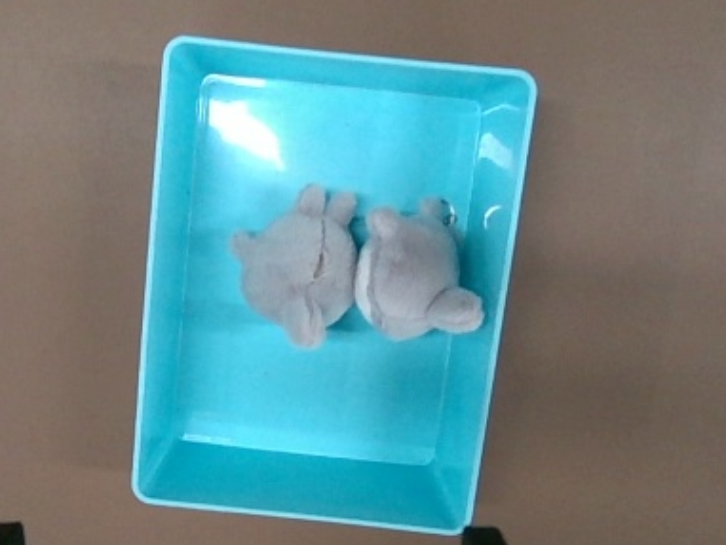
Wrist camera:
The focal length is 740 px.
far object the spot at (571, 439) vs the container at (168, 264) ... spot at (571, 439)
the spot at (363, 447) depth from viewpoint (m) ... 0.618
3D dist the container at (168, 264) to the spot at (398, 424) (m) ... 0.234
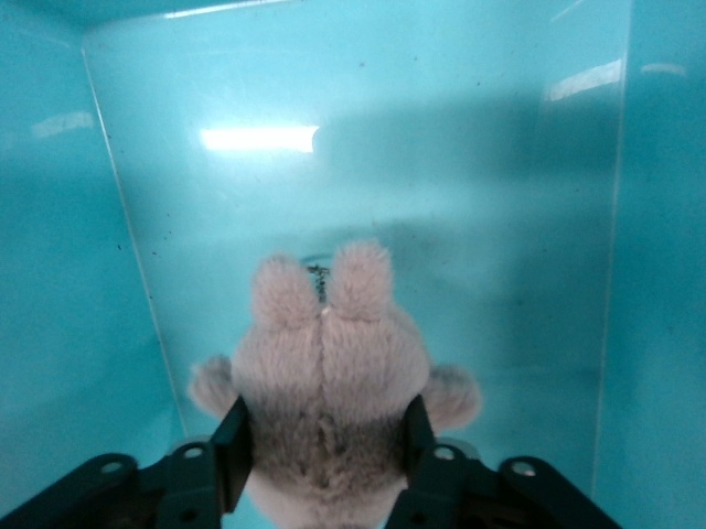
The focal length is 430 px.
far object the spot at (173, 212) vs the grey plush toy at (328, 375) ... spot at (173, 212)
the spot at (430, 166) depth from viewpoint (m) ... 0.183
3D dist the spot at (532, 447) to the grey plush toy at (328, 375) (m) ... 0.141
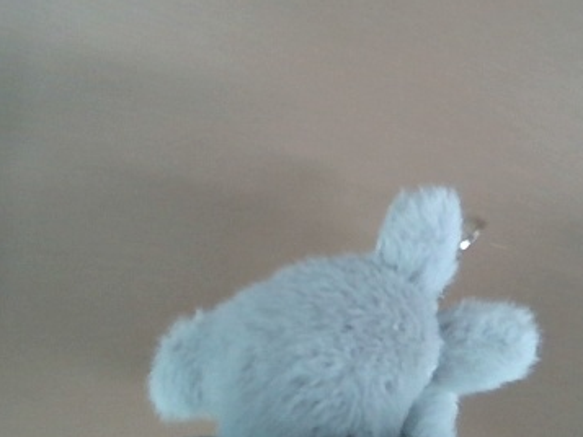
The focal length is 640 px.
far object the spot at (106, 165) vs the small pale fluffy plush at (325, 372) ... spot at (106, 165)
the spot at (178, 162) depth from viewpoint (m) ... 0.284
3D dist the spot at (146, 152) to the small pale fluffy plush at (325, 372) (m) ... 0.181
